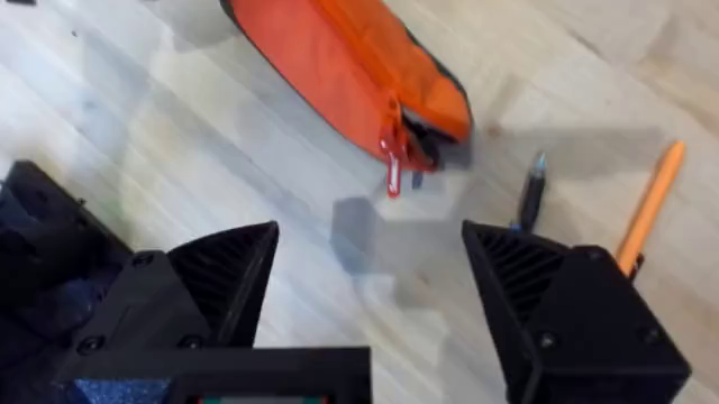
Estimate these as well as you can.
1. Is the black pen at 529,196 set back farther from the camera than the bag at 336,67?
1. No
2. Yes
2.
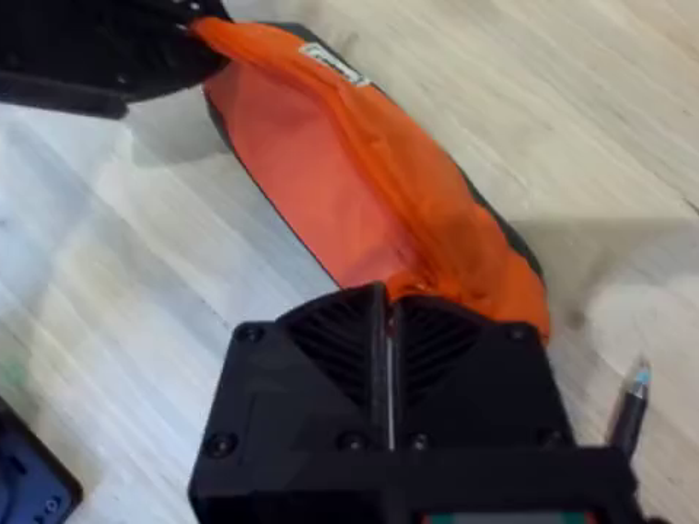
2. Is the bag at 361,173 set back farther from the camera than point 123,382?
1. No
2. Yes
1.
